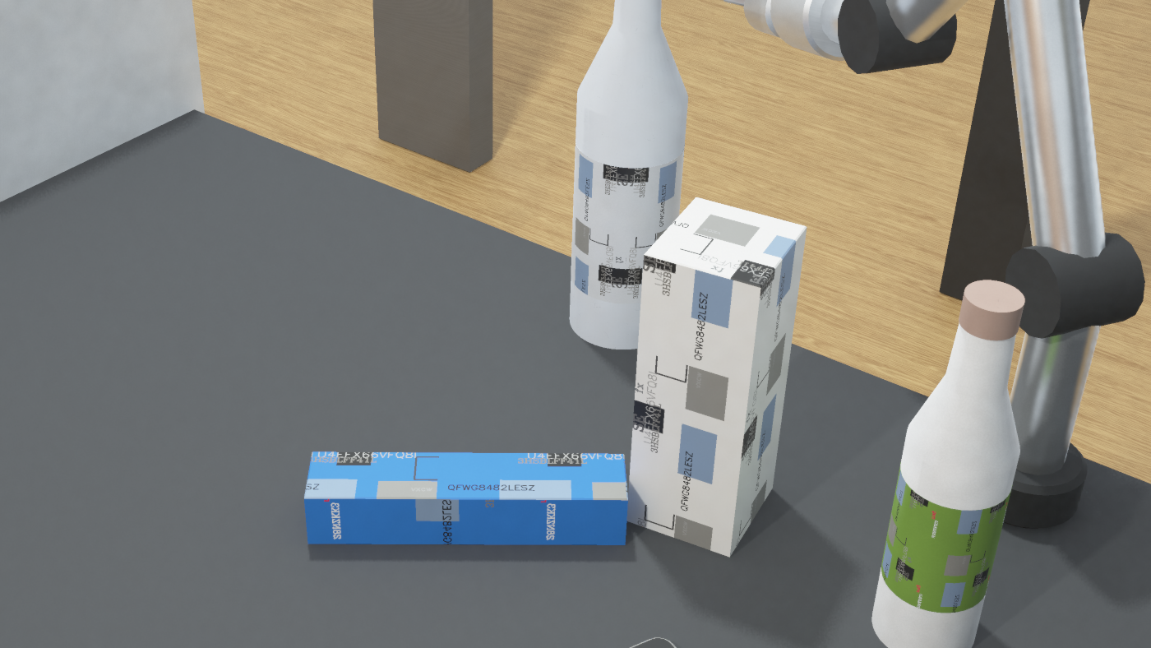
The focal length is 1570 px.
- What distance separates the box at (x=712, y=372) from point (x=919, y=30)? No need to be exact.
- 0.28 metres or so.
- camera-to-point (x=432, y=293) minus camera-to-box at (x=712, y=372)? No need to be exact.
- It's 0.30 metres deeper.
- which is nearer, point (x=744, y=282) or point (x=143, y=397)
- Closer: point (x=744, y=282)
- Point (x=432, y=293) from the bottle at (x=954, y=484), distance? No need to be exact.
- Straight line: 0.50 metres.
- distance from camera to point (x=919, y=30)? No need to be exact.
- It's about 1.00 metres away.
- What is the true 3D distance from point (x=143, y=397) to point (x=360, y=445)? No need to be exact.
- The distance is about 0.16 metres.
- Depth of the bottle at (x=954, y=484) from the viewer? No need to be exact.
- Around 0.82 metres.
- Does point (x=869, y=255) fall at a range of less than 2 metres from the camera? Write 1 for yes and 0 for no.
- 0
